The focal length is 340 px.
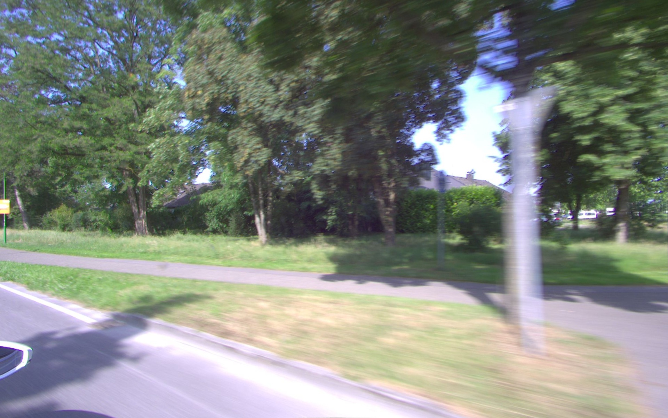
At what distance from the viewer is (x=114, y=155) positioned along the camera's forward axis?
66.4 feet

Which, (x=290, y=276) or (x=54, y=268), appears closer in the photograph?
(x=290, y=276)

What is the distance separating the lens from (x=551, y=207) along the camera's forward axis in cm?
1414

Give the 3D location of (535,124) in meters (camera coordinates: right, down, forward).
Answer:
(1.98, -0.86, 3.37)

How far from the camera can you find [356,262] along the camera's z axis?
10702 mm

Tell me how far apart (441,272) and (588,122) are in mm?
6241

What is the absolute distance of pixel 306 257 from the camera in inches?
452

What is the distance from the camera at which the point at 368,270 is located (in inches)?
372

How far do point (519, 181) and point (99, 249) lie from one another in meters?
18.7

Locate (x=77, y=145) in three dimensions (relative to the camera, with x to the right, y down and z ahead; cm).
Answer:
(-1712, -447, 2278)

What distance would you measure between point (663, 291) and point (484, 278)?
3.35 m

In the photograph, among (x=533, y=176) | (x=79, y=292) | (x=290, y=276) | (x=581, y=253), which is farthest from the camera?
(x=581, y=253)

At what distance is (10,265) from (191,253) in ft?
18.2

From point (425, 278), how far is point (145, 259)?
10.5 meters

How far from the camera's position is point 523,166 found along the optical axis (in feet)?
11.2

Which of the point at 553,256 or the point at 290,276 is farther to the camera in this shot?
the point at 553,256

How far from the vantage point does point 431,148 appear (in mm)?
9409

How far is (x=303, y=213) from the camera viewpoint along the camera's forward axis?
25.6 m

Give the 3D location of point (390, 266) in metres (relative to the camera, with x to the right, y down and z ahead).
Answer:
(1.61, 1.41, 9.84)

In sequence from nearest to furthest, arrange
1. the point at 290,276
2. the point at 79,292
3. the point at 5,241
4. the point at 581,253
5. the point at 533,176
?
the point at 533,176 → the point at 79,292 → the point at 290,276 → the point at 581,253 → the point at 5,241

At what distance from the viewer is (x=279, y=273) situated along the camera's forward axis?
31.9 feet

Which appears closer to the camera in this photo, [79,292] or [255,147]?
[79,292]

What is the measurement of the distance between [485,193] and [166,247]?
22.1 meters
